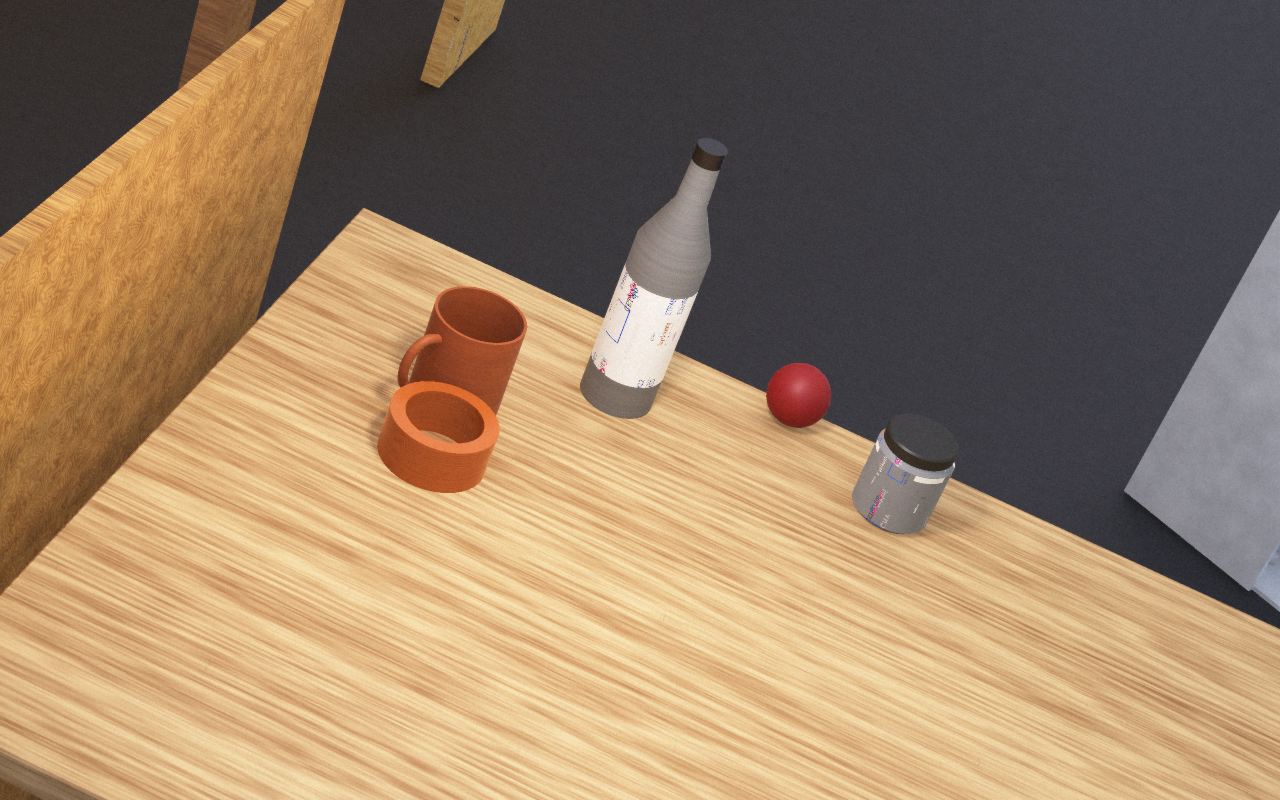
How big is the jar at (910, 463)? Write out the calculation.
True span ~ 11.9 cm
Edge pixels: (879, 527), (932, 419)
Span in the image = sqrt((932 - 879)**2 + (527 - 419)**2) = 120 px
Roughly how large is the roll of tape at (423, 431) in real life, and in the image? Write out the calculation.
True span ~ 10.1 cm
Edge pixels: (385, 419), (490, 454)
Span in the image = sqrt((490 - 385)**2 + (454 - 419)**2) = 111 px
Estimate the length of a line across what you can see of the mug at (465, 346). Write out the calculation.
True span ~ 9.0 cm
Edge pixels: (425, 332), (514, 364)
Span in the image = sqrt((514 - 425)**2 + (364 - 332)**2) = 95 px
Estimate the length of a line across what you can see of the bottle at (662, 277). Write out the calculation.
True span ~ 7.4 cm
Edge pixels: (626, 263), (697, 291)
Span in the image = sqrt((697 - 626)**2 + (291 - 263)**2) = 76 px
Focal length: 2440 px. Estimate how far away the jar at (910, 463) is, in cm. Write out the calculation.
Depth = focal length * true span / span in the image = 2440 * 11.9 / 120 = 242.0 cm
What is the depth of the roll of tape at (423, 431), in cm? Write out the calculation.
Depth = focal length * true span / span in the image = 2440 * 10.1 / 111 = 222.0 cm
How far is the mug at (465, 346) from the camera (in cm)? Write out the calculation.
Depth = focal length * true span / span in the image = 2440 * 9.0 / 95 = 231.2 cm
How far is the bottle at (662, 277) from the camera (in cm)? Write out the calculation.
Depth = focal length * true span / span in the image = 2440 * 7.4 / 76 = 237.6 cm
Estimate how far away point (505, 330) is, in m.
2.360
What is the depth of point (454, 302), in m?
2.348
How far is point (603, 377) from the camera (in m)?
2.413
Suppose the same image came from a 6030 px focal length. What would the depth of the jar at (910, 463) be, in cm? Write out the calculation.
Depth = focal length * true span / span in the image = 6030 * 11.9 / 120 = 598.0 cm
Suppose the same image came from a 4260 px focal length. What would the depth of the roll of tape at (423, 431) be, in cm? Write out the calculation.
Depth = focal length * true span / span in the image = 4260 * 10.1 / 111 = 387.6 cm
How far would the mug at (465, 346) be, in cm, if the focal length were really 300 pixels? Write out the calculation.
Depth = focal length * true span / span in the image = 300 * 9.0 / 95 = 28.4 cm
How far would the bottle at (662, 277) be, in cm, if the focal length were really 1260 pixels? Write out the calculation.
Depth = focal length * true span / span in the image = 1260 * 7.4 / 76 = 122.7 cm
